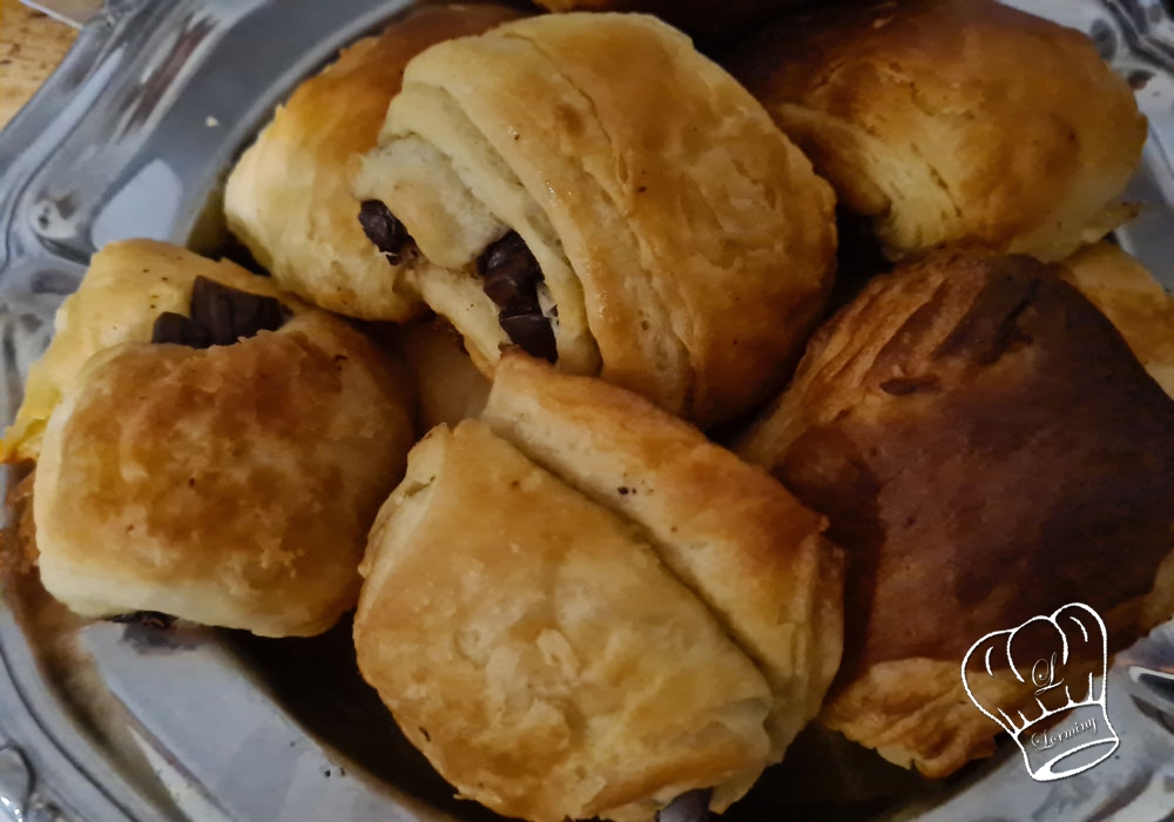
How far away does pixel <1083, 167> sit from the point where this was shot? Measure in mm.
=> Approx. 223 mm.
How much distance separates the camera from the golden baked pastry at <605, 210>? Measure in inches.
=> Approx. 7.8 in.
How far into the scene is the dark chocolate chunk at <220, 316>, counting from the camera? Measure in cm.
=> Approx. 23.8 cm.
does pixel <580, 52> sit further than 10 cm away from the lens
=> Yes.
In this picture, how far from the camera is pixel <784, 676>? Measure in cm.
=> Approx. 19.0 cm.
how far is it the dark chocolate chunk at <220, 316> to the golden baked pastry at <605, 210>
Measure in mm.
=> Approx. 83 mm.
